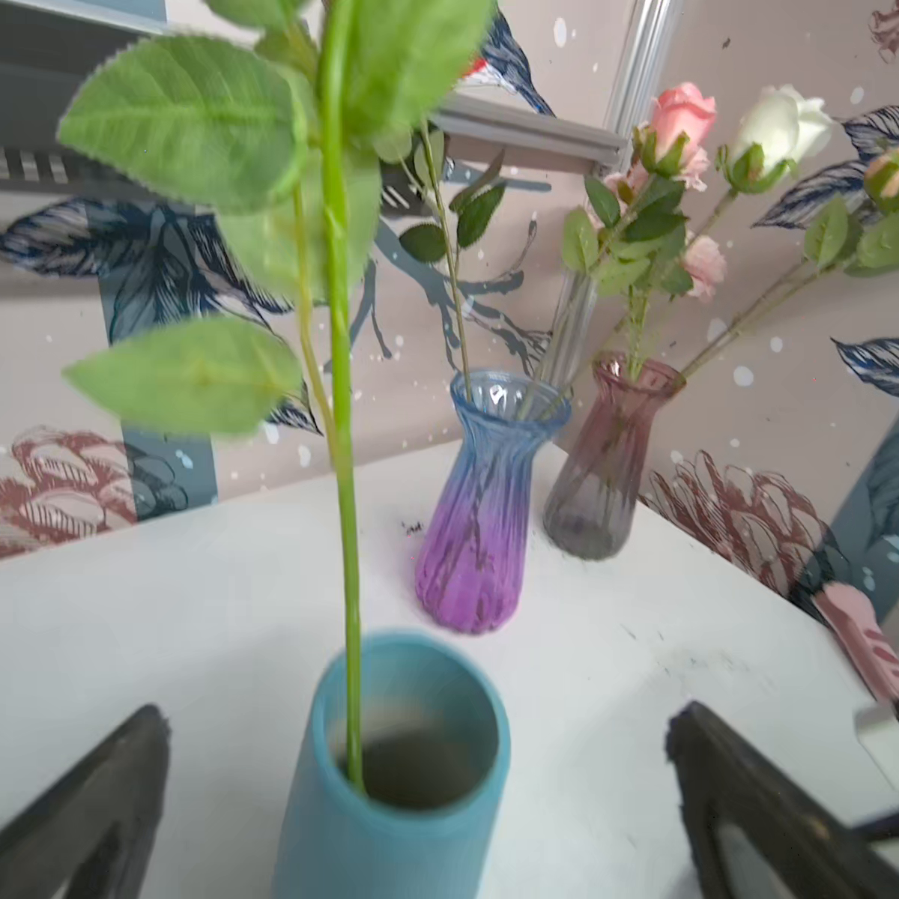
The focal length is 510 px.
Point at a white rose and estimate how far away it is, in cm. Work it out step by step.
Pixel: (787, 123)
Opposite edges: (750, 109), (814, 154)
Span in pixels = sqrt((814 - 750)^2 + (154 - 109)^2) = 78 px
Actual span ≈ 5.1 cm
Distance from the camera = focal length * actual span / span in pixels = 510 * 5.1 / 78 = 33.3 cm
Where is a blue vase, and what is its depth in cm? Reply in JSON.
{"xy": [402, 840], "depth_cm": 15.3}
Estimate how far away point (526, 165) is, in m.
0.671
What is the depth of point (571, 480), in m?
0.604
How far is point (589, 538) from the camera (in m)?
0.597
